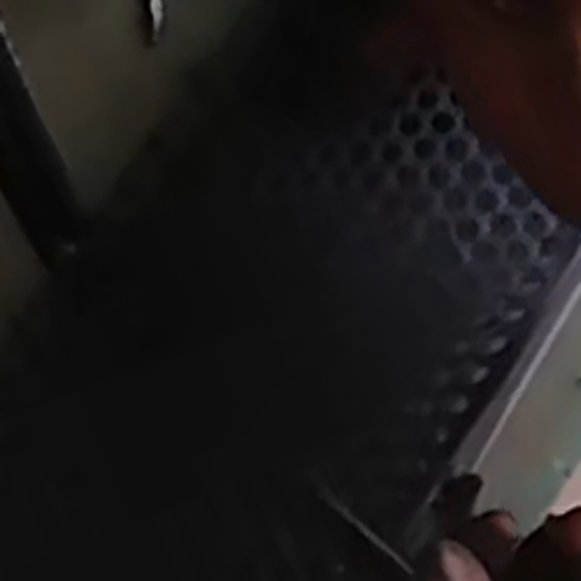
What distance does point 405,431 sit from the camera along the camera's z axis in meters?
0.408

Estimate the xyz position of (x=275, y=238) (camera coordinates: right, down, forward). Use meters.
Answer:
(-0.005, -0.017, 0.421)

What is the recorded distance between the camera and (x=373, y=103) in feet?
1.388

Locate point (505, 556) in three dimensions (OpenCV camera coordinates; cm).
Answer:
(6.0, 7.5, 36.0)

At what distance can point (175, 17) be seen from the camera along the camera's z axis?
545 millimetres

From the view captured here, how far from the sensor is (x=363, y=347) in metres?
0.419

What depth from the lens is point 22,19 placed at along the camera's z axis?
54.2 cm

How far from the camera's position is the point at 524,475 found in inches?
18.31

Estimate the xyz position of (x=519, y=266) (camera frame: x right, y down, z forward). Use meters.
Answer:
(0.071, -0.007, 0.402)

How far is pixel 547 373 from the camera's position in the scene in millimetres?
480

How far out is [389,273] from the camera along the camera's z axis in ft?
1.366

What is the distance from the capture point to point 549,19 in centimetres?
31.5
